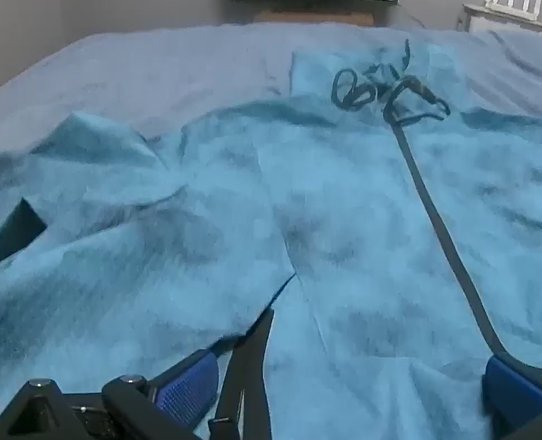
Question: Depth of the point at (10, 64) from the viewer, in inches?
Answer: 67.5 inches

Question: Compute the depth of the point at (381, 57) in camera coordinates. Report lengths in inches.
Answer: 27.9 inches

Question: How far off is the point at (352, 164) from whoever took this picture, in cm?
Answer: 49.0 centimetres

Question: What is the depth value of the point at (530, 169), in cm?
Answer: 46.9 centimetres

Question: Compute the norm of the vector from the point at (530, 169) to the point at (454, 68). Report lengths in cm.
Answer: 28.2 centimetres

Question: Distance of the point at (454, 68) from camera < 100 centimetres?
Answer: Yes

